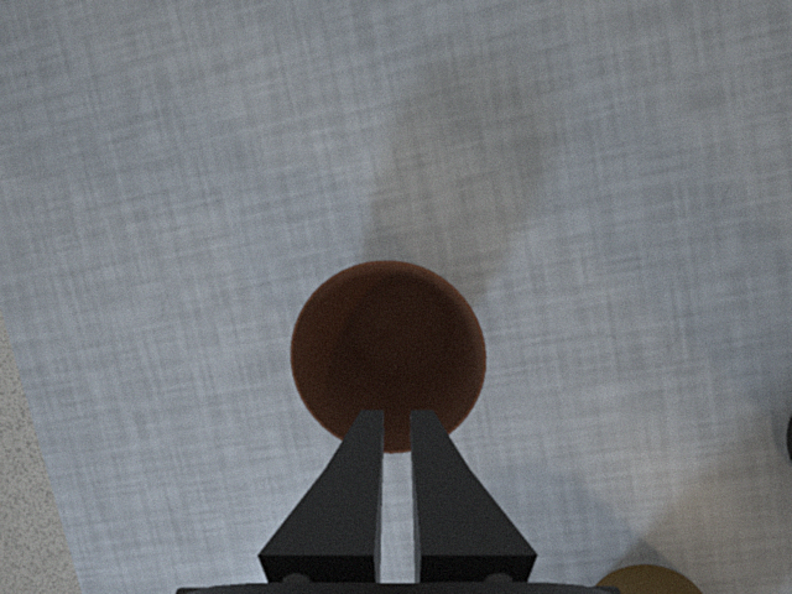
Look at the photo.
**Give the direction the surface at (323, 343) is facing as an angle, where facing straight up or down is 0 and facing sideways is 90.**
About 80 degrees.

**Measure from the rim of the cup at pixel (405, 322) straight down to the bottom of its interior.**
About 7.1 cm.

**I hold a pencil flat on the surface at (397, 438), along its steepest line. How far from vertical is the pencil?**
About 1 degree.

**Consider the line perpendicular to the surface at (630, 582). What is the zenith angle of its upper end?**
About 90 degrees.

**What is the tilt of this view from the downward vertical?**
About 8 degrees.

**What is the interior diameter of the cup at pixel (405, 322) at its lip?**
About 8.8 cm.

